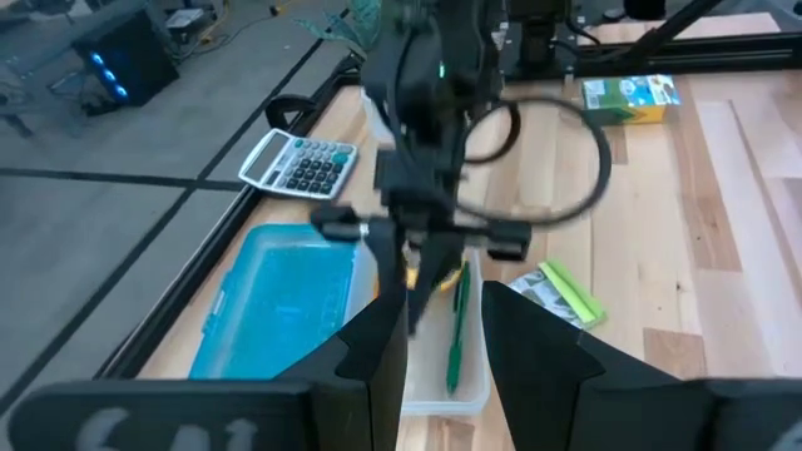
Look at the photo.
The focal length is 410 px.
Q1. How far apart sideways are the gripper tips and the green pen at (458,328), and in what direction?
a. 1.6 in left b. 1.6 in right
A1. b. 1.6 in right

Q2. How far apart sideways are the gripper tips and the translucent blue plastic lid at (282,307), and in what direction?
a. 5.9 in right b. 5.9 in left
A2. b. 5.9 in left

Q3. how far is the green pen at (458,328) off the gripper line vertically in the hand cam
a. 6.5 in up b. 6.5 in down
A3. b. 6.5 in down

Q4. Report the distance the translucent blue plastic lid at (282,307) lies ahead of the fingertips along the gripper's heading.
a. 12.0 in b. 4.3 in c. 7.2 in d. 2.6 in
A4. a. 12.0 in

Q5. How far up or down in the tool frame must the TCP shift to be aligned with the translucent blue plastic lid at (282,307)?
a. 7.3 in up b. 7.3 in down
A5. b. 7.3 in down

